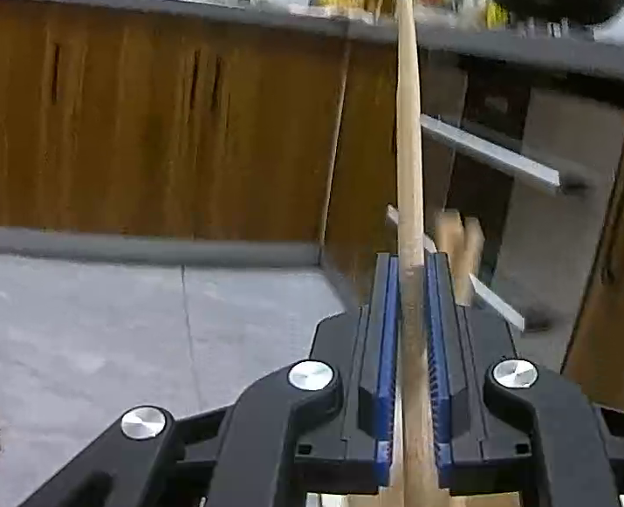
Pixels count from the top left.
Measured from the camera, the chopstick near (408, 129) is 6 in away.
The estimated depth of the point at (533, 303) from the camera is 29 in.
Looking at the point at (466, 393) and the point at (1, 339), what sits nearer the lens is the point at (466, 393).
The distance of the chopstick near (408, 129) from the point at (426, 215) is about 36 in.
